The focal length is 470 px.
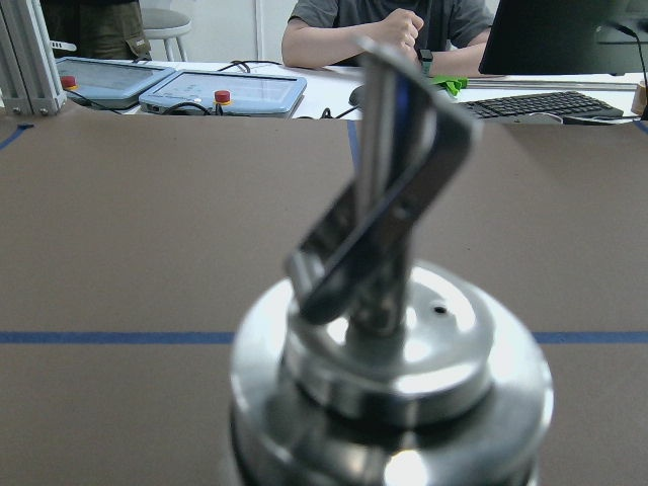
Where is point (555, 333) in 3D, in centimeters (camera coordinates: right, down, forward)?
(15.5, 6.2, 31.5)

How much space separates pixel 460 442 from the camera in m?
0.14

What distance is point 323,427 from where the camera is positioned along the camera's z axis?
148 millimetres

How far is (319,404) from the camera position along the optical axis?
15.2 centimetres

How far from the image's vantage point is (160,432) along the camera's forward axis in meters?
0.24

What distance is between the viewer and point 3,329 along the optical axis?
297 mm

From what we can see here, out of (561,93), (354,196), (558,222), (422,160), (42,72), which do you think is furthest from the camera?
(561,93)

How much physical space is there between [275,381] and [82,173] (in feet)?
1.33

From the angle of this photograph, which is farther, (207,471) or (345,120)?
(345,120)

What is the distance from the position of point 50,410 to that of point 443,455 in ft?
0.71

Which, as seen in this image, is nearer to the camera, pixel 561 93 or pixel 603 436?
pixel 603 436

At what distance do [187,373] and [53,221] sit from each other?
0.22m

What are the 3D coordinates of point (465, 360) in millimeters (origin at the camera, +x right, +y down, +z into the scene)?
(44, 38, 148)

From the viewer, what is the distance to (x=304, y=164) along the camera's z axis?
51.6 cm

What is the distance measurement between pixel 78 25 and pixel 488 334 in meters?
1.65

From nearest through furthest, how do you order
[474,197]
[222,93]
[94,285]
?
1. [94,285]
2. [474,197]
3. [222,93]

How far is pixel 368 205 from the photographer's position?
0.14m

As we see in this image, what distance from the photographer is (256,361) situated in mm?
172

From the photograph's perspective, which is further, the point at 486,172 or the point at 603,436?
the point at 486,172

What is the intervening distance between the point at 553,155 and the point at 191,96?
0.66 m

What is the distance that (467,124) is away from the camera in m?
0.12

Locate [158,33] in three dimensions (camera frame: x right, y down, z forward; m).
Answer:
(-0.653, -0.813, 1.831)

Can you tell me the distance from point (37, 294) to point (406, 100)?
311mm
